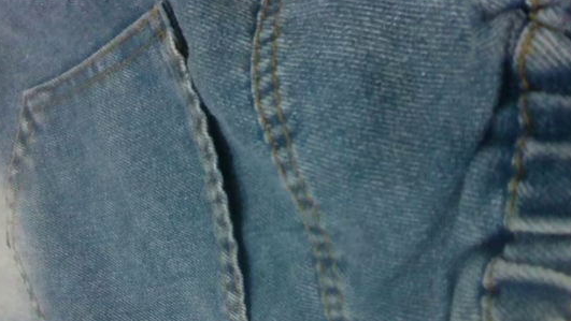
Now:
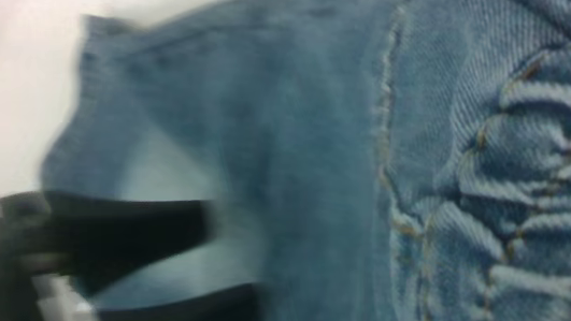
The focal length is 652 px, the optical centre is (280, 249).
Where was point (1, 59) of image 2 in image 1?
out of view
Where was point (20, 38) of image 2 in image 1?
out of view
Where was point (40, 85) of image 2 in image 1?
out of view
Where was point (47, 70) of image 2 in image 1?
out of view
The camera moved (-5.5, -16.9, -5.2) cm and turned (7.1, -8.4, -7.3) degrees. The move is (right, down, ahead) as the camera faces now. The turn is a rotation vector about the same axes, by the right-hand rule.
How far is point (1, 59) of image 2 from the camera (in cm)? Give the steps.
Same point in image 1: out of view, so can't triangulate
Depth by eye ≈ 71.9 cm
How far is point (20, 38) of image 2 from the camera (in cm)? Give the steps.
Same point in image 1: out of view, so can't triangulate
Depth by eye ≈ 66.0 cm
